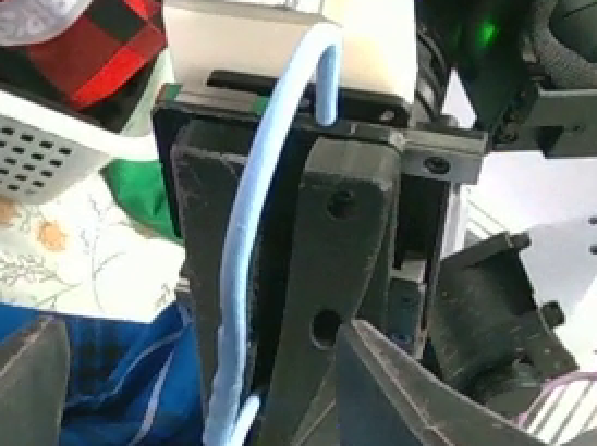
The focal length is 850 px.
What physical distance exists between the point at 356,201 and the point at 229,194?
30mm

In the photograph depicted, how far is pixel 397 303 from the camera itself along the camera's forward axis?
234 mm

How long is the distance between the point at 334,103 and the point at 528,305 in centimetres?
30.1

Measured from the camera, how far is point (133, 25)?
0.411 meters

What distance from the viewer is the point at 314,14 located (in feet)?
0.526

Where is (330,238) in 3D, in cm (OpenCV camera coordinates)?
(0.7, 0.3, 19.3)

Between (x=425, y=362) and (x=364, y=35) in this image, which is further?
(x=425, y=362)

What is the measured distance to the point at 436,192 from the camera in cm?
22.1

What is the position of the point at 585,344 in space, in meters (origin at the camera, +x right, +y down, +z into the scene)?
(0.151, 0.065, 0.463)

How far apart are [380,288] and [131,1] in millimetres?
246

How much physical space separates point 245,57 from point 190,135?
0.072ft

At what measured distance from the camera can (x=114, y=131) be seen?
17.62 inches

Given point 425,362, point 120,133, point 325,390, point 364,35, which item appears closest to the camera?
point 364,35

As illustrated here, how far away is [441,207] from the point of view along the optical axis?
224 millimetres

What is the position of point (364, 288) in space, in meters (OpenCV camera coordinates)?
(0.015, 0.015, 0.199)

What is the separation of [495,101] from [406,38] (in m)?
0.110

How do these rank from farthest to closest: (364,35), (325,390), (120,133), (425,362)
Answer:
(425,362) → (120,133) → (325,390) → (364,35)

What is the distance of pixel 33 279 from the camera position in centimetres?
46.8

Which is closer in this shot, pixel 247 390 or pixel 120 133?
pixel 247 390

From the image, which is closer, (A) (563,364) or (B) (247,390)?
(B) (247,390)

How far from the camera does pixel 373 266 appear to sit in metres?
0.197

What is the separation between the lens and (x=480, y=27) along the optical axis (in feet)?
0.934

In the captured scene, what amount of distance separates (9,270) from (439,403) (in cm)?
39.9
